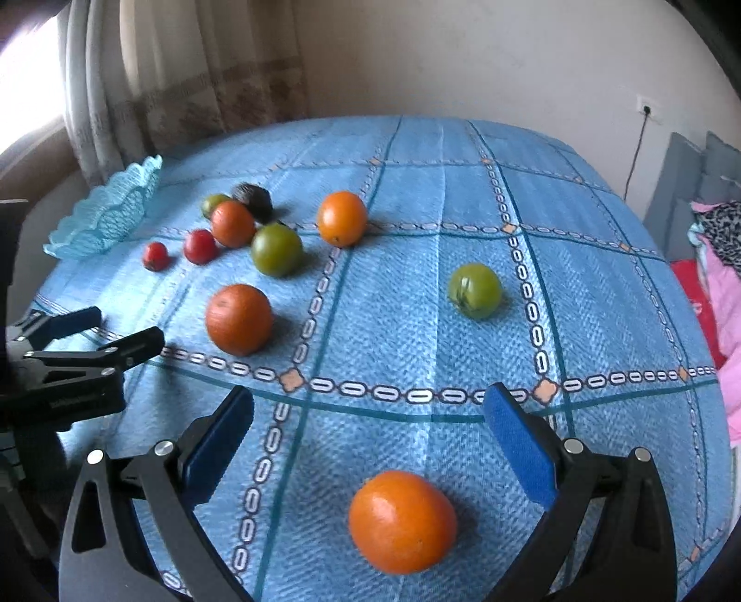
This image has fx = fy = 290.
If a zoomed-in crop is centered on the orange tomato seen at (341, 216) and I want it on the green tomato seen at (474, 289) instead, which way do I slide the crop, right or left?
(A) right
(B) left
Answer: A
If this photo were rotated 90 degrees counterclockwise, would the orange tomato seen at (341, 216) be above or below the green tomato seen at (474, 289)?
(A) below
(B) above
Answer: A
